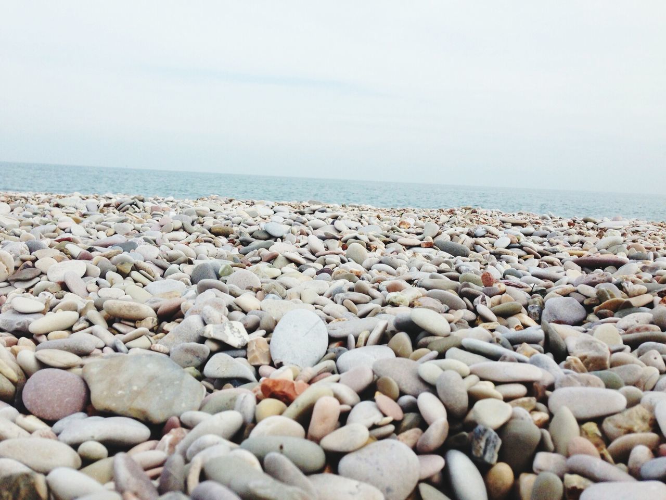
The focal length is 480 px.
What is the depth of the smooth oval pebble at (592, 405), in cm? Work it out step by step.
Opposite edges: (548, 403), (627, 403)
True size ≈ 6.2 cm
Size in pixels = 627 - 548 = 79 px
Distance from the camera = focal length · true size / size in pixels = 480 · 6.2 / 79 = 37.7 cm
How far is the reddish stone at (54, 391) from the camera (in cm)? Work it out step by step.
Opposite edges: (21, 394), (87, 394)
True size ≈ 6.1 cm
Size in pixels = 87 - 21 = 66 px
Distance from the camera = focal length · true size / size in pixels = 480 · 6.1 / 66 = 44.4 cm
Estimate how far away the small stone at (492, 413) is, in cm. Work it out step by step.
Opposite edges: (472, 407), (510, 418)
True size ≈ 3.0 cm
Size in pixels = √((510 - 472)² + (418 - 407)²) = 40 px
Distance from the camera = focal length · true size / size in pixels = 480 · 3.0 / 40 = 36.0 cm
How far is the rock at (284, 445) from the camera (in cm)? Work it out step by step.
Opposite edges: (244, 440), (325, 464)
True size ≈ 6.0 cm
Size in pixels = √((325 - 244)² + (464 - 440)²) = 84 px
Distance from the camera = focal length · true size / size in pixels = 480 · 6.0 / 84 = 34.3 cm
